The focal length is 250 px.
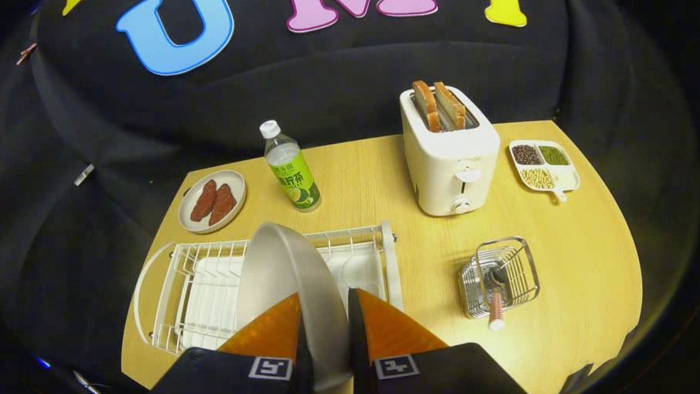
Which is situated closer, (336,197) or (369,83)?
(336,197)

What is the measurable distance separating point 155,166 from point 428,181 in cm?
83.9

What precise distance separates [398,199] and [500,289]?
0.261 metres

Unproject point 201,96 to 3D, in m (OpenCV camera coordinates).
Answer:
(-0.372, -0.291, 0.513)

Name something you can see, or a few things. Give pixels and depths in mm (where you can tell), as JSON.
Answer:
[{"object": "green-labelled bottle", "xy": [290, 167], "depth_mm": 392}, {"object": "white toaster", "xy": [449, 149], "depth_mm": 310}, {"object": "table", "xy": [574, 273]}, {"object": "rack", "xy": [196, 289], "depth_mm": 378}, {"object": "wire basket", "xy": [500, 277]}]

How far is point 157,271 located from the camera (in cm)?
43.0

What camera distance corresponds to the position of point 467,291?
1.005 feet

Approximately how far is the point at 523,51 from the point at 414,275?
74.1cm

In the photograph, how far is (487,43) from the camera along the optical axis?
0.467 meters

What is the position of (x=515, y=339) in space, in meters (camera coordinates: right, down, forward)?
(0.240, 0.233, 0.244)

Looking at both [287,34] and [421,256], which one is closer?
[421,256]

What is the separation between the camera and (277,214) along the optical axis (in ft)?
1.624

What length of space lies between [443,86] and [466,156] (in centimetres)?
17.7

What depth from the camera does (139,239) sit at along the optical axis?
74.7 centimetres

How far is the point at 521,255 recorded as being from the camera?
0.335 m

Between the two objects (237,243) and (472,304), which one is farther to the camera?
(237,243)

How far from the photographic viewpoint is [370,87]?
1.839 ft

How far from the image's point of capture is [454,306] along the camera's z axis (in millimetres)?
313
